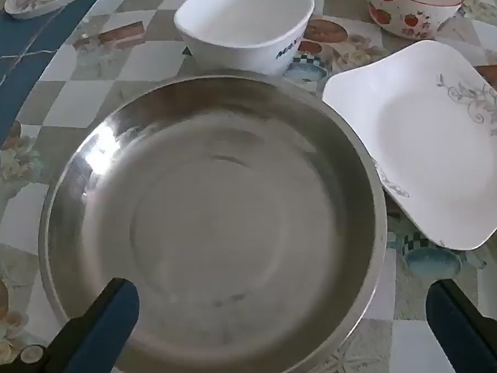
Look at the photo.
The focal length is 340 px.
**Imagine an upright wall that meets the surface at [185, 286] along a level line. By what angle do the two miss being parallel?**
90°

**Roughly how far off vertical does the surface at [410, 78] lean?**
58°

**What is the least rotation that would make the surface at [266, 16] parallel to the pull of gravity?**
9°

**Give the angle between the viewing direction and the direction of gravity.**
28°

